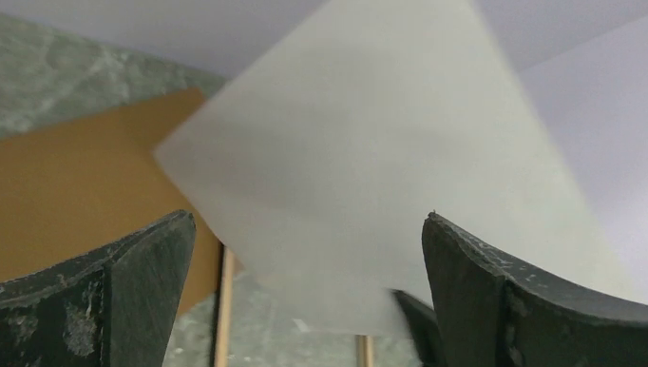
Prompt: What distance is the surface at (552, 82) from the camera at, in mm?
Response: approximately 858 mm

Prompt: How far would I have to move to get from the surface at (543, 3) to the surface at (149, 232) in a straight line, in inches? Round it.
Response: approximately 31 in

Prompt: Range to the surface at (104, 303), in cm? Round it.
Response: approximately 9 cm

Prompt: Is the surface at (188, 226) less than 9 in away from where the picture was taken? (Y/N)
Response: Y

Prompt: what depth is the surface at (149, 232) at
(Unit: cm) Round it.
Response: approximately 12 cm

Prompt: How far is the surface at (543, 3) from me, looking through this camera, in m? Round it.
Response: approximately 0.69 m

